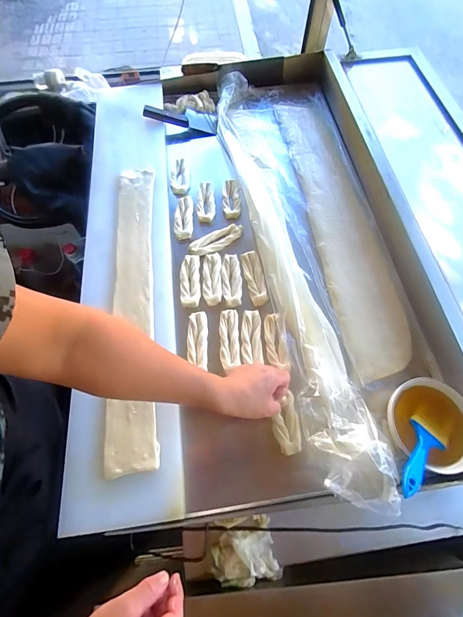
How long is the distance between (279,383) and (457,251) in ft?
7.36

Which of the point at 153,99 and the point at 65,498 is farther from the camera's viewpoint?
the point at 153,99

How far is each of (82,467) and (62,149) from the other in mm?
771

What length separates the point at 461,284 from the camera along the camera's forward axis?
6.794ft

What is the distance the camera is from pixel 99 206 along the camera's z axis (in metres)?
0.69

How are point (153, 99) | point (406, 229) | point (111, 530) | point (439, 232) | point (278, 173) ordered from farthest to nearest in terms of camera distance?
1. point (439, 232)
2. point (153, 99)
3. point (278, 173)
4. point (406, 229)
5. point (111, 530)

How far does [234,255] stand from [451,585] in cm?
59.1

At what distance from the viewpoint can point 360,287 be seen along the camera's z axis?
0.64 metres

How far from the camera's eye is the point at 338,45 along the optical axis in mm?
944

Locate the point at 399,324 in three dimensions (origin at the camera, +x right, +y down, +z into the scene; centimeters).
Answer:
(30.9, 2.4, 61.8)

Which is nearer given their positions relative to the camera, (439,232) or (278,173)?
(278,173)

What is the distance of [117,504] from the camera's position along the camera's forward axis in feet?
1.74

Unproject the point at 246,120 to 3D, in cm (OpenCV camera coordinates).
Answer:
(4.1, -51.5, 83.6)

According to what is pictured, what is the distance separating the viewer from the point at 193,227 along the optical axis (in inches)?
27.79

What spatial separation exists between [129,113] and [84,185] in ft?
0.78

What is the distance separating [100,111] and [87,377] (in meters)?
0.87

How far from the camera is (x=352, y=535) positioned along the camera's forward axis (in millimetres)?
562

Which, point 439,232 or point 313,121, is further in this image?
point 439,232

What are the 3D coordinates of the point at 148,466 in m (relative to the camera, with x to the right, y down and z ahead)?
(-0.124, 0.229, 0.530)

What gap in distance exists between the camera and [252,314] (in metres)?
0.63

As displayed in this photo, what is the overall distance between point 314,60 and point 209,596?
3.825 ft

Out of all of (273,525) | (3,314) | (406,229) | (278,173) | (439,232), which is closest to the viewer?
(3,314)

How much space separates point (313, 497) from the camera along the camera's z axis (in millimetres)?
532
